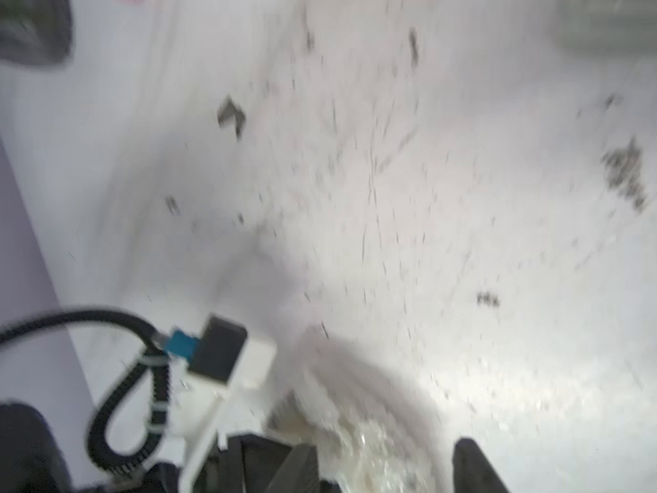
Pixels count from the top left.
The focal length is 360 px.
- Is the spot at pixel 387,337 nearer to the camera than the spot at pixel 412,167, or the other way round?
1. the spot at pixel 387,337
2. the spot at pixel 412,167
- 2. the spot at pixel 412,167
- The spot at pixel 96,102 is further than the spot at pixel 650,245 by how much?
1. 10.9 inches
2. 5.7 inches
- 1. 10.9 inches
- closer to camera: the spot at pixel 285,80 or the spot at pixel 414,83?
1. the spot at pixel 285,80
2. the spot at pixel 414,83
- 2. the spot at pixel 414,83
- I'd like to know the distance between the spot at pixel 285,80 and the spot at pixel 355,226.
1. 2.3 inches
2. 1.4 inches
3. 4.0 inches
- 3. 4.0 inches
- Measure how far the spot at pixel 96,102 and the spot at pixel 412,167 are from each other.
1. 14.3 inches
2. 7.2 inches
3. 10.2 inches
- 1. 14.3 inches
